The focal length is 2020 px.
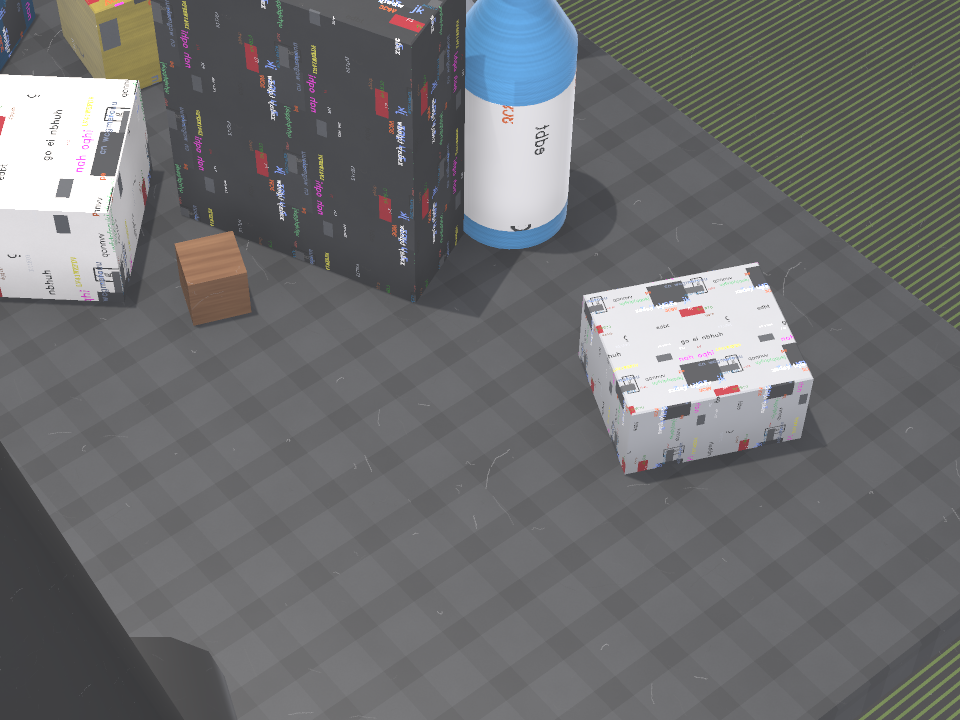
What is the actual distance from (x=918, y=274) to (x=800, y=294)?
1082 mm

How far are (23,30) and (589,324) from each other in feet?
1.46

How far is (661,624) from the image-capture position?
1.00 m

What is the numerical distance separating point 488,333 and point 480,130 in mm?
113

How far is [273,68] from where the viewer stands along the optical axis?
105.3cm

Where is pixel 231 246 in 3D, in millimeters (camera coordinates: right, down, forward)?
(-138, -63, 1122)

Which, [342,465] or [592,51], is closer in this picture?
[342,465]

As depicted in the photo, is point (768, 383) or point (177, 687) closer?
point (177, 687)

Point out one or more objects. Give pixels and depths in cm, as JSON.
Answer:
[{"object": "box", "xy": [693, 367], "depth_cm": 104.6}]

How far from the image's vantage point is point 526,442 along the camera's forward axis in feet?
3.54

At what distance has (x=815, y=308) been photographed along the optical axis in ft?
3.75

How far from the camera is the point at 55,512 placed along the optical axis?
1.04 meters

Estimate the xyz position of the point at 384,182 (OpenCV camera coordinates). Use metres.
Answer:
(-0.051, -0.095, 1.077)

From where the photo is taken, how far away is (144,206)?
3.884ft

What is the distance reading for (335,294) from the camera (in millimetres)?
1144

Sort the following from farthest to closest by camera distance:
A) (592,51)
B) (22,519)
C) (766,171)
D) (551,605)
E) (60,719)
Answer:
(766,171)
(592,51)
(551,605)
(60,719)
(22,519)

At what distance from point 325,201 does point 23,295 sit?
181 millimetres

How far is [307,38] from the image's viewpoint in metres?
1.02
